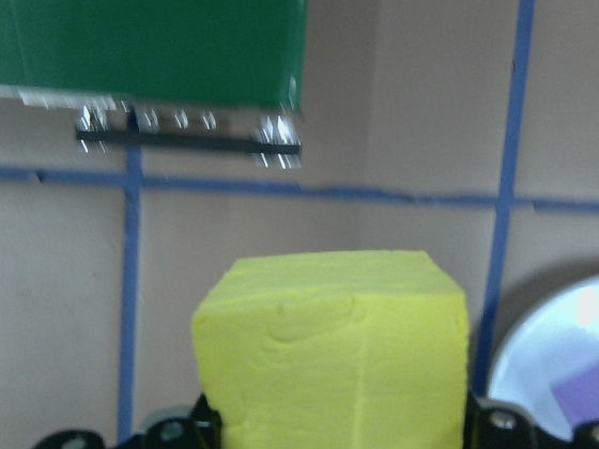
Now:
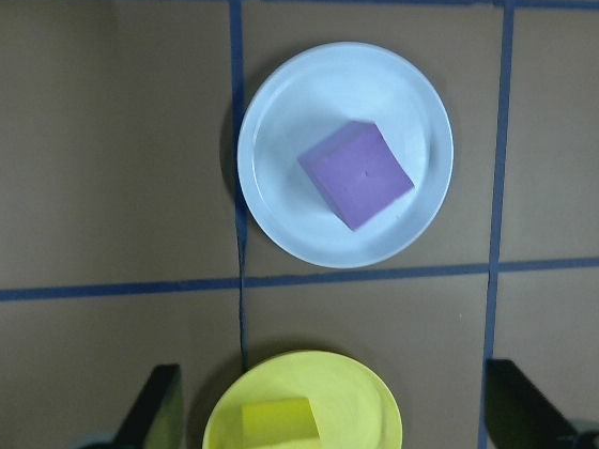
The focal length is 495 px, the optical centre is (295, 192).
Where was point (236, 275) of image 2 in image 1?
out of view
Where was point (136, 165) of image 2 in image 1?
hidden
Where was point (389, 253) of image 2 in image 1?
out of view
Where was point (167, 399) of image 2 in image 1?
on the gripper
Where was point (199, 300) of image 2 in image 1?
out of view
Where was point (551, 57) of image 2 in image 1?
out of view
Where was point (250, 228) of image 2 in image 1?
out of view
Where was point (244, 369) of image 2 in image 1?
out of view
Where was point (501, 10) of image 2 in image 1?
out of view
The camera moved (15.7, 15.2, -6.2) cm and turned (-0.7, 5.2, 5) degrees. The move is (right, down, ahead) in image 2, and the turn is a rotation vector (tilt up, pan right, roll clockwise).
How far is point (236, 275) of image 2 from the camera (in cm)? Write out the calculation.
Same point in image 1: out of view, so can't triangulate
Depth by eye: about 43.7 cm
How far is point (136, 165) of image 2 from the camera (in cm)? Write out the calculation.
Same point in image 1: hidden, so can't triangulate
Depth by eye: about 40.8 cm
